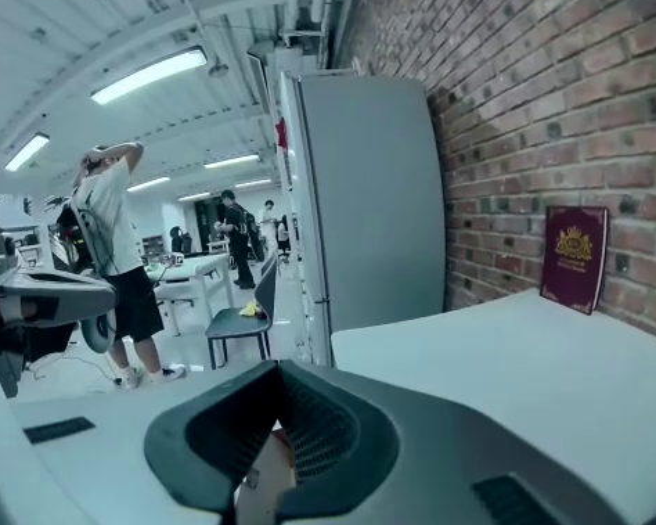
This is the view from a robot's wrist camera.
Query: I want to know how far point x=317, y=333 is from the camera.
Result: Depth: 78.0cm.
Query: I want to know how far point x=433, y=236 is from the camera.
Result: Depth: 79.7cm.
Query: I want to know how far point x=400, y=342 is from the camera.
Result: Depth: 38.1cm.
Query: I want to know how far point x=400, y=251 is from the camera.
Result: Depth: 78.1cm.
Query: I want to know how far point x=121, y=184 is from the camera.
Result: Depth: 77.6cm.
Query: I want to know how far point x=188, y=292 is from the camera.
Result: Depth: 126.0cm.
